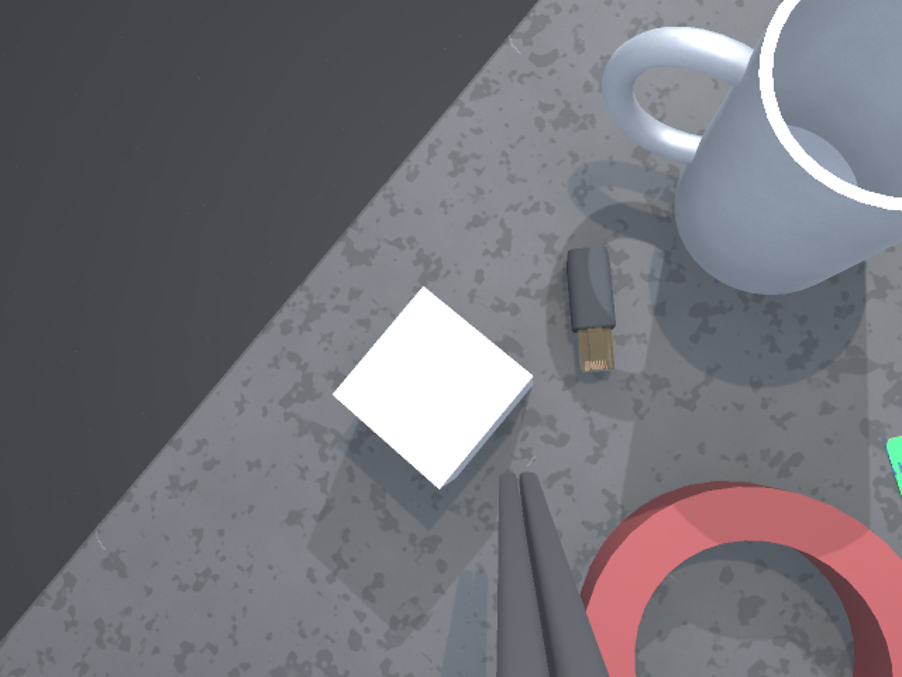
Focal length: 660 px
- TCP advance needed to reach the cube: 0.05 m.
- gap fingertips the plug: 0.10 m.
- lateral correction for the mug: Right.
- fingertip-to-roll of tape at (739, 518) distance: 0.10 m.
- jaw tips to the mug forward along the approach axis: 0.04 m.
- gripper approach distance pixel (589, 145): 0.13 m.
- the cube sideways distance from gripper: Left: 0.02 m.
